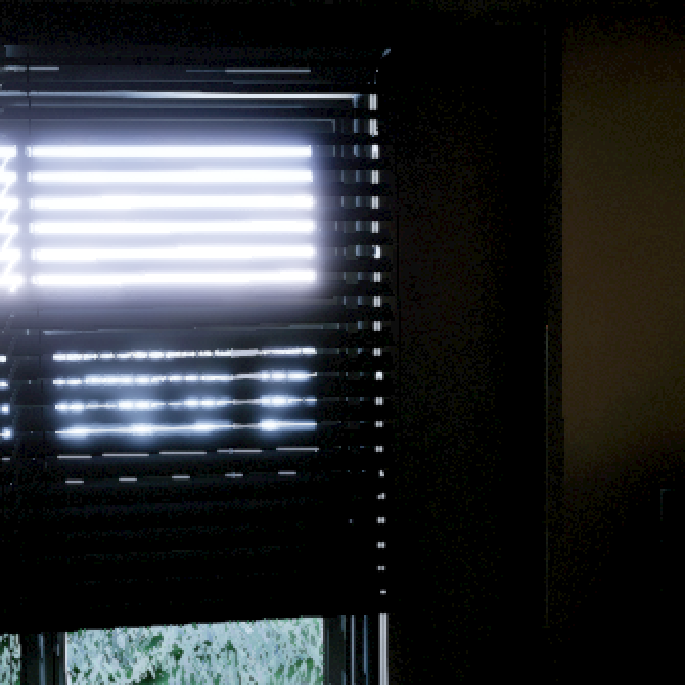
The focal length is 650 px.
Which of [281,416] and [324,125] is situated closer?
[281,416]

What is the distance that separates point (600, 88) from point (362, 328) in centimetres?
93

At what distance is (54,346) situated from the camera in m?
1.73

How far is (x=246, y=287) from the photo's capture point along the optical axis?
1.83 meters

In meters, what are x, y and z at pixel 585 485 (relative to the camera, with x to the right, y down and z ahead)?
(0.69, 0.41, 1.89)

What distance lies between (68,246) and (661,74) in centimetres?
170

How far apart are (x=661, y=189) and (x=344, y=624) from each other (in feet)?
5.09

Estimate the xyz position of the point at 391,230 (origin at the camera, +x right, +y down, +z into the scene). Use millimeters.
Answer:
(134, -318, 1925)

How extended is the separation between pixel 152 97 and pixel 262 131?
0.32 metres

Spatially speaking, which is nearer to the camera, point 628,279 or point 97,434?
point 97,434

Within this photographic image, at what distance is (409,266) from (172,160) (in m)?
0.73

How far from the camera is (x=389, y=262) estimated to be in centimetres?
187

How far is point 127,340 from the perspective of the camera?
178 cm

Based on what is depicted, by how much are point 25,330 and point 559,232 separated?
1533 mm

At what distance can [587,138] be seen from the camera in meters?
1.90

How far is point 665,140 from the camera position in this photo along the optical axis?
194 centimetres

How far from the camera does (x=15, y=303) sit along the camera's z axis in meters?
1.80

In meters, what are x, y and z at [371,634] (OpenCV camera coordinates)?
(0.08, 0.87, 1.89)

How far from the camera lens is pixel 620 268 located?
1.91 meters

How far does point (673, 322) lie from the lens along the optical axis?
6.34 ft

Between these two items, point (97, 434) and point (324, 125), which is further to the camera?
point (324, 125)
